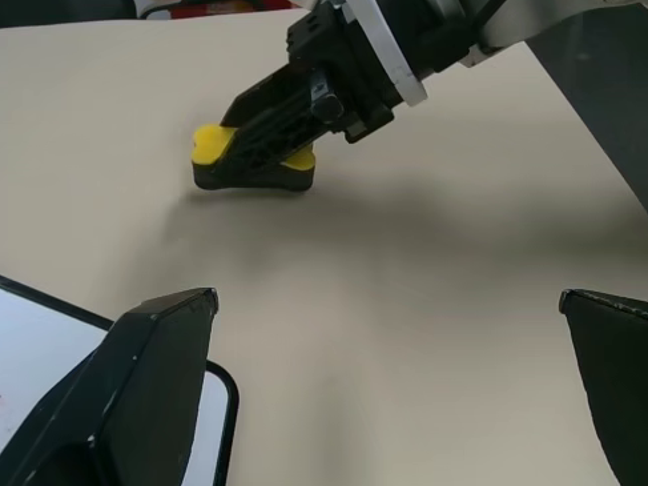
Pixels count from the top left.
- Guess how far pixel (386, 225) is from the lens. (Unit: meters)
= 0.287
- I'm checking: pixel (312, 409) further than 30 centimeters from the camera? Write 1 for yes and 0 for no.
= 0
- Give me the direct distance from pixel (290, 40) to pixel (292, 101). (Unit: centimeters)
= 2.9
